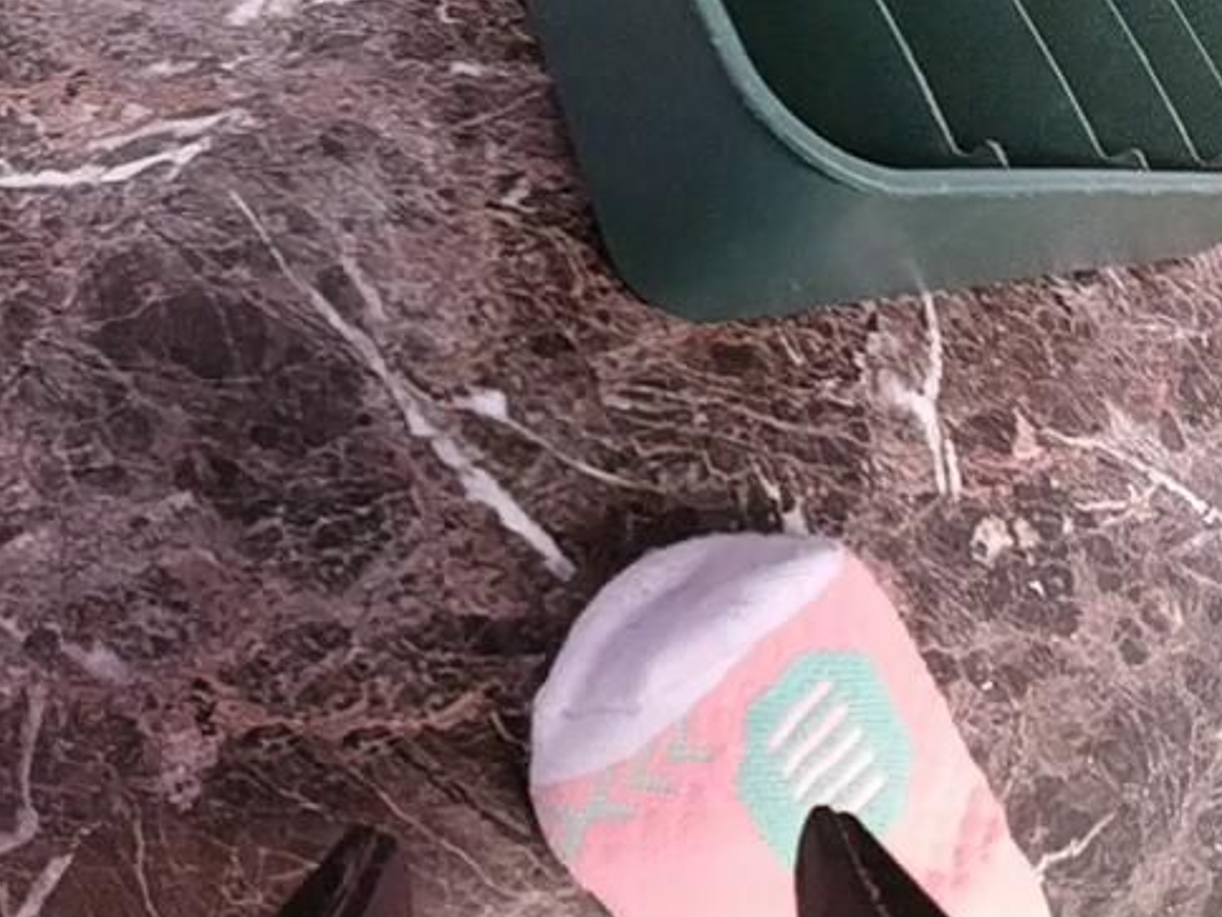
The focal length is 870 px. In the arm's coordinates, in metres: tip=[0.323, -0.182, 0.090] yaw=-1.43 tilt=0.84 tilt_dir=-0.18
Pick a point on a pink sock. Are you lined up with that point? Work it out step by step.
Pink sock: pixel (743, 683)
Going straight down, the gripper lands at: (467, 797)
Gap right in the image ≈ 0.054 m
Gap up in the image ≈ 0.023 m
Image right, in the arm's axes = (cos(yaw), sin(yaw)) = (cos(-1.43), sin(-1.43)) = (0.140, -0.990)
Image up, in the arm's axes = (-sin(yaw), cos(yaw)) = (0.990, 0.140)
Move = gap right · image right + gap up · image up = 0.054 · (0.140, -0.990) + 0.023 · (0.990, 0.140) = (0.030, -0.050) m
New position = tip + move = (0.323, -0.182) + (0.030, -0.050) = (0.353, -0.232) m
Length of the move = √(0.030² + (-0.050)²) = 0.058 m
Lined up (within 0.02 m)? 0.058 ≥ 0.02, so no
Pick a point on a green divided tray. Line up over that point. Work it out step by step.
Green divided tray: pixel (877, 44)
Going straight down, the gripper lands at: (467, 797)
Gap right in the image ≈ 0.075 m
Gap up in the image ≈ 0.156 m
Image right, in the arm's axes = (cos(yaw), sin(yaw)) = (cos(-1.43), sin(-1.43)) = (0.140, -0.990)
Image up, in the arm's axes = (-sin(yaw), cos(yaw)) = (0.990, 0.140)
Move = gap right · image right + gap up · image up = 0.075 · (0.140, -0.990) + 0.156 · (0.990, 0.140) = (0.165, -0.052) m
New position = tip + move = (0.323, -0.182) + (0.165, -0.052) = (0.488, -0.234) m
Length of the move = √(0.165² + (-0.052)²) = 0.173 m
Lined up before moving (within 0.02 m)? 0.173 ≥ 0.02, so no
